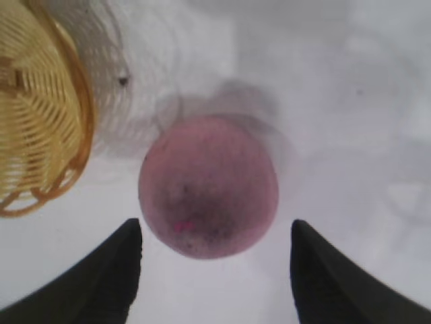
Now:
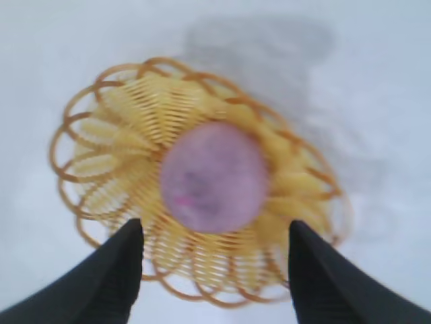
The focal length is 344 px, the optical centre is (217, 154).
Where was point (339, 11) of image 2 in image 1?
out of view
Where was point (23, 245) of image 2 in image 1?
out of view
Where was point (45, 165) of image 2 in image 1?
out of view
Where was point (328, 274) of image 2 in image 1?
on the gripper
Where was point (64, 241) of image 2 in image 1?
out of view
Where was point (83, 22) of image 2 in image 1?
out of view
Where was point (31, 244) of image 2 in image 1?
out of view
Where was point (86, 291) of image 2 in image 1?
on the gripper
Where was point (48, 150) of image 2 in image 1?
out of view
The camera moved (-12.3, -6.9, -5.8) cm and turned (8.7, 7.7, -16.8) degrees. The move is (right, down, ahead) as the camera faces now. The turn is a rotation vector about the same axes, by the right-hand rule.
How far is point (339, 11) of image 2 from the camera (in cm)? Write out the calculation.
Same point in image 1: out of view, so can't triangulate
Estimated depth ≈ 21.6 cm
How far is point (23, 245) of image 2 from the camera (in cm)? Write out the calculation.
Same point in image 1: out of view, so can't triangulate
Estimated depth ≈ 27.5 cm
